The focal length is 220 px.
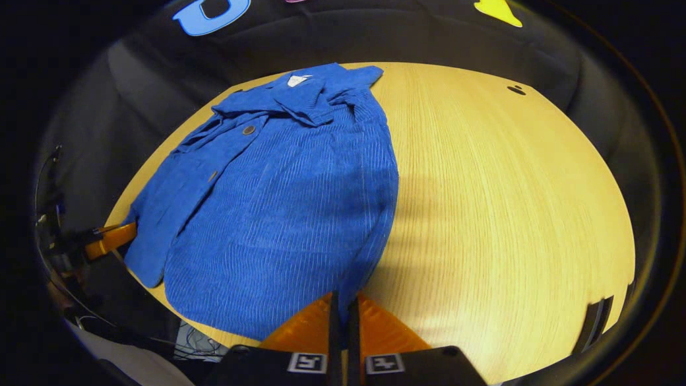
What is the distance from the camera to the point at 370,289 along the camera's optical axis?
0.144 m

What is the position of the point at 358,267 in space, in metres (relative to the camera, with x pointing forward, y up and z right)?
(0.142, -0.060, 0.011)

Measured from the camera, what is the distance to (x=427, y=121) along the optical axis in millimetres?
281

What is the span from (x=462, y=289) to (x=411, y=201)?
0.101 meters

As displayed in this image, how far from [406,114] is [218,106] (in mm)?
381

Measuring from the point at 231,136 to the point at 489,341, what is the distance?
0.458 metres

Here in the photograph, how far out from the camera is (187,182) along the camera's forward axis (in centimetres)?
27.3

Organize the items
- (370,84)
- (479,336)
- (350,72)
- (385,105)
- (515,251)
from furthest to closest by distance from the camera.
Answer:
(350,72) → (370,84) → (385,105) → (515,251) → (479,336)

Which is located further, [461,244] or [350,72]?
[350,72]

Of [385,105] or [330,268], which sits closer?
[330,268]

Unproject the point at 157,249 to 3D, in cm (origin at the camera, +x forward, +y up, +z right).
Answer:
(18.7, -7.4, -24.2)

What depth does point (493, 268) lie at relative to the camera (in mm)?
132

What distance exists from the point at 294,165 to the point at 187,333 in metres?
1.735

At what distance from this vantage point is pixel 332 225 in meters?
0.182

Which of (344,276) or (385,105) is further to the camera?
(385,105)

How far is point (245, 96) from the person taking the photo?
404 millimetres

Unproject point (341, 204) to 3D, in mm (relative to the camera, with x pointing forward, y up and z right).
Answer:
(194, -12, -1)

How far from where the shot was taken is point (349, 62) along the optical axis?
568mm

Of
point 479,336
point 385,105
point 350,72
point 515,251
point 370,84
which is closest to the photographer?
point 479,336

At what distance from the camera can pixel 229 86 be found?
700mm

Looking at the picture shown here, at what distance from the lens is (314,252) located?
167 mm

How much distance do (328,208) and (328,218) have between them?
1.1 centimetres

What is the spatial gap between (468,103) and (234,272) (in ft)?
1.513
